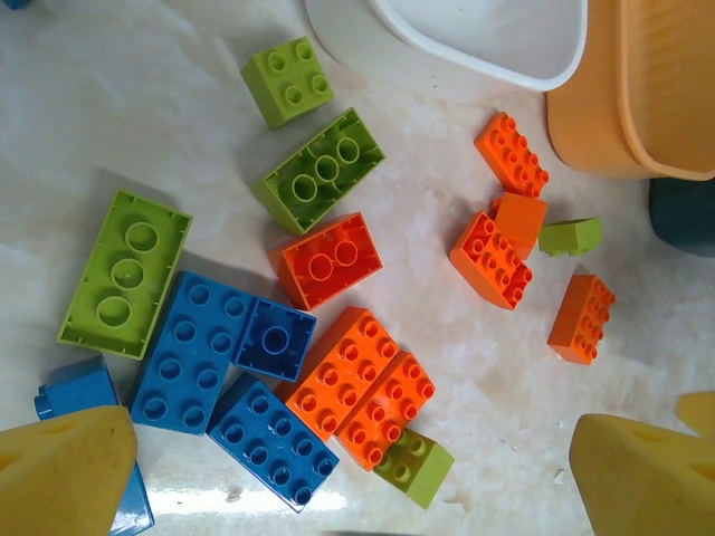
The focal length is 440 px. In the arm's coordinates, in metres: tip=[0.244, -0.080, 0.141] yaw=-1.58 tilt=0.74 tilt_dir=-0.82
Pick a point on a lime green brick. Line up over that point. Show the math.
Lime green brick: pixel (416, 463)
Spot straight below the gripper: (210, 357)
Offset right in the image ≈ 0.107 m
Offset up in the image ≈ -0.065 m
Image right, in the arm's axes = (cos(yaw), sin(yaw)) = (cos(-1.58), sin(-1.58)) = (-0.009, -1.000)
Image up, in the arm's axes = (-sin(yaw), cos(yaw)) = (1.000, -0.009)
Move = offset right × image right + offset up × image up = 0.107 × (-0.009, -1.000) + (-0.065) × (1.000, -0.009) = (-0.066, -0.106) m
New position = tip + move = (0.244, -0.080) + (-0.066, -0.106) = (0.178, -0.186) m
Distance to move = √((-0.066)² + (-0.106)²) = 0.125 m
Lined up to begin with (within 0.02 m)? 0.125 ≥ 0.02, so no
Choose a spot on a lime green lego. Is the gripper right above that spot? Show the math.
Lime green lego: pixel (117, 300)
Spot straight below the gripper: (210, 357)
Offset right in the image ≈ -0.035 m
Offset up in the image ≈ 0.025 m
Image right, in the arm's axes = (cos(yaw), sin(yaw)) = (cos(-1.58), sin(-1.58)) = (-0.009, -1.000)
Image up, in the arm's axes = (-sin(yaw), cos(yaw)) = (1.000, -0.009)
Move = offset right × image right + offset up × image up = -0.035 × (-0.009, -1.000) + 0.025 × (1.000, -0.009) = (0.025, 0.035) m
New position = tip + move = (0.244, -0.080) + (0.025, 0.035) = (0.269, -0.045) m
Distance to move = √(0.025² + 0.035²) = 0.043 m
Lined up (within 0.02 m)? 0.043 ≥ 0.02, so no
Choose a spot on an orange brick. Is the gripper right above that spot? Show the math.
Orange brick: pixel (577, 332)
Spot straight below the gripper: (210, 357)
Offset right in the image ≈ 0.268 m
Offset up in the image ≈ -0.004 m
Image right, in the arm's axes = (cos(yaw), sin(yaw)) = (cos(-1.58), sin(-1.58)) = (-0.009, -1.000)
Image up, in the arm's axes = (-sin(yaw), cos(yaw)) = (1.000, -0.009)
Move = offset right × image right + offset up × image up = 0.268 × (-0.009, -1.000) + (-0.004) × (1.000, -0.009) = (-0.006, -0.268) m
New position = tip + move = (0.244, -0.080) + (-0.006, -0.268) = (0.238, -0.348) m
Distance to move = √((-0.006)² + (-0.268)²) = 0.268 m
Lined up (within 0.02 m)? 0.268 ≥ 0.02, so no
